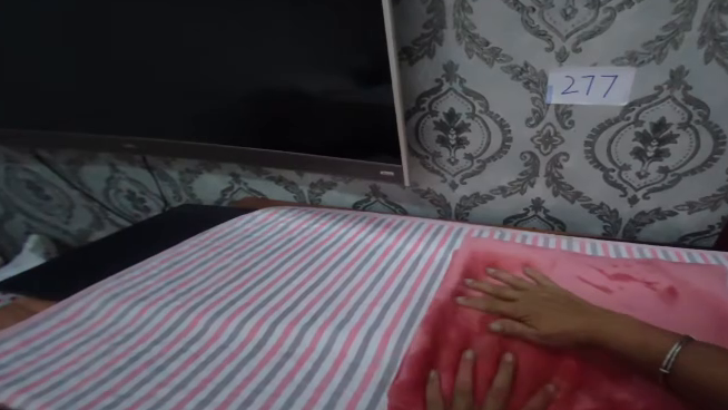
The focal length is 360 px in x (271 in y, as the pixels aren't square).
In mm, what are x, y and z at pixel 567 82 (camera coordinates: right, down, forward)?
(312, -256, 494)

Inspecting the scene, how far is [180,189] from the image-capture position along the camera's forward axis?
110.9 centimetres

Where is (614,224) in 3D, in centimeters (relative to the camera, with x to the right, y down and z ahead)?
(48.9, 5.4, 60.7)

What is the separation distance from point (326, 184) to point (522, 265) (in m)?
0.539

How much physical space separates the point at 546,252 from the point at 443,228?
239 millimetres

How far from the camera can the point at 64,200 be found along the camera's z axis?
1436 millimetres

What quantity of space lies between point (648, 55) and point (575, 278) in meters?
0.434

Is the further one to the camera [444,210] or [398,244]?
[444,210]

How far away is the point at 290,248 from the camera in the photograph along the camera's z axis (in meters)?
0.708

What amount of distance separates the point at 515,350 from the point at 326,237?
0.442m

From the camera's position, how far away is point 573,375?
31.0cm

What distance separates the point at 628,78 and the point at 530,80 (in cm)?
14.8

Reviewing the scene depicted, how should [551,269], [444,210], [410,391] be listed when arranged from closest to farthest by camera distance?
[410,391], [551,269], [444,210]

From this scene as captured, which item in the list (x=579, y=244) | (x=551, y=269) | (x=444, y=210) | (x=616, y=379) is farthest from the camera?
(x=444, y=210)

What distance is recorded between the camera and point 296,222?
0.795m

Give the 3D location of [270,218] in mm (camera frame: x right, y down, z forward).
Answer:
(-176, 35, 821)

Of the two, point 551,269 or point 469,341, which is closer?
point 469,341

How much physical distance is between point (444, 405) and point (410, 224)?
0.428m

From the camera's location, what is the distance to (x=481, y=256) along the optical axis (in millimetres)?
475

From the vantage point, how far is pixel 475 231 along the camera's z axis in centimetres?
65.9

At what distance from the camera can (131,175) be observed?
45.53 inches

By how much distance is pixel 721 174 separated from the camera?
46.3 cm

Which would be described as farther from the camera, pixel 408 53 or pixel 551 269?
pixel 408 53
